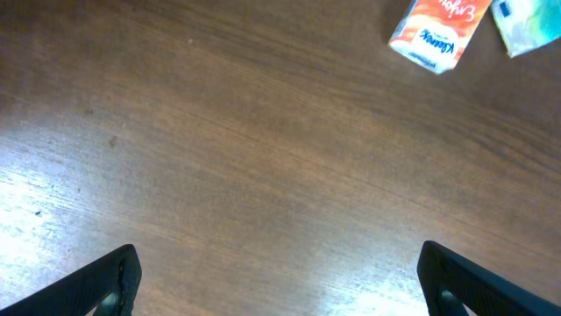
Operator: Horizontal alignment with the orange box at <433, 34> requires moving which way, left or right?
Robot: right
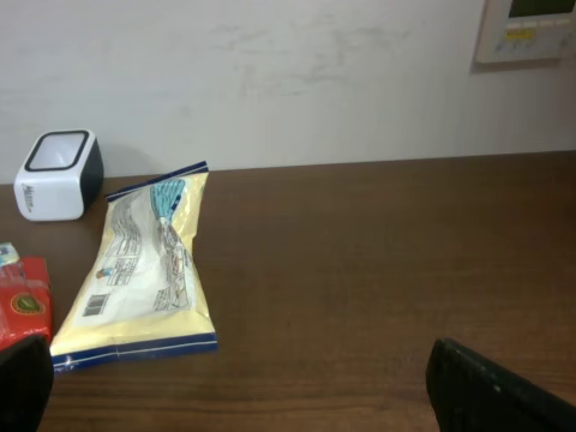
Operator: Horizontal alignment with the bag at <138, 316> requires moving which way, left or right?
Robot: left
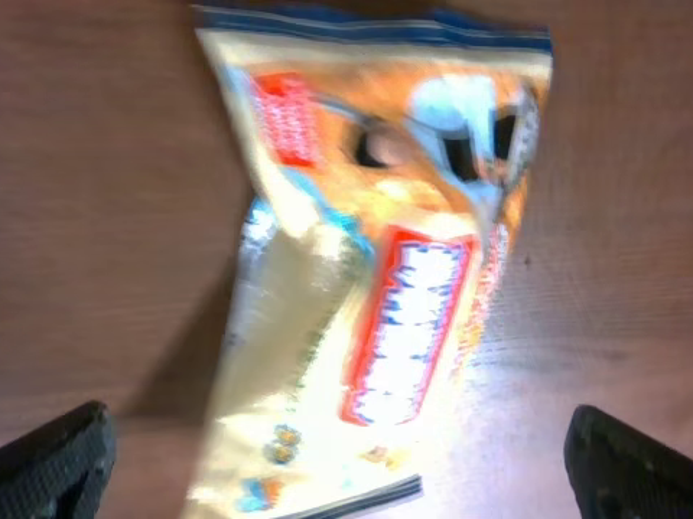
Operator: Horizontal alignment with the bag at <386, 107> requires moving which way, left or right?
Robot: right
